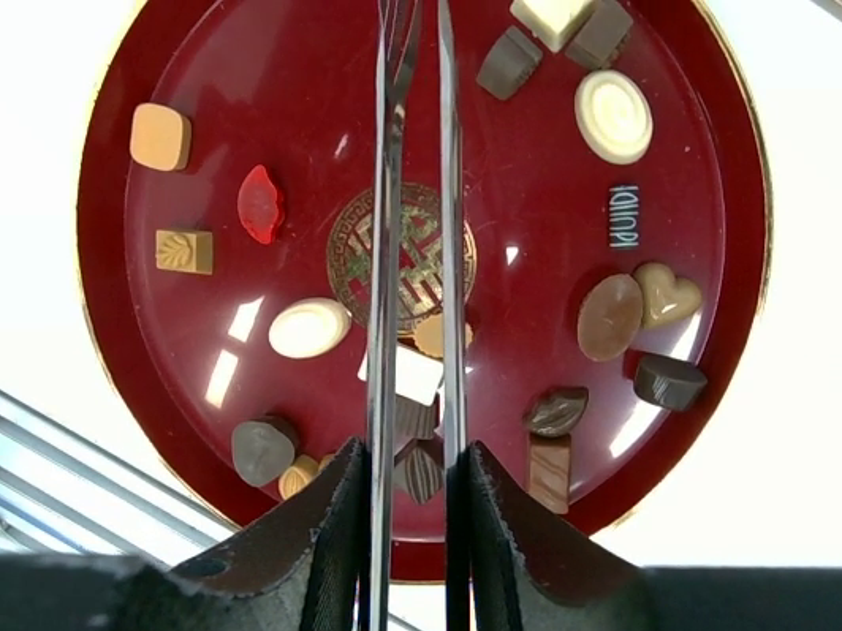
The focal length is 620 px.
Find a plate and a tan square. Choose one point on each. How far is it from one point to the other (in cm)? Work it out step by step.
Plate: pixel (271, 79), depth: about 27.4 cm
Tan square: pixel (182, 252), depth: about 28.5 cm
Difference across the image: about 8.7 cm
Depth difference = 28.5 - 27.4 = 1.1 cm
Distance = sqrt(difference across the image^2 + depth difference^2) = sqrt(8.7^2 + 1.1^2) = 8.8 cm
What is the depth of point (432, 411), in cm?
28.2
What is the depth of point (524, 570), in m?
0.073
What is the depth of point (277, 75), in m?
0.274
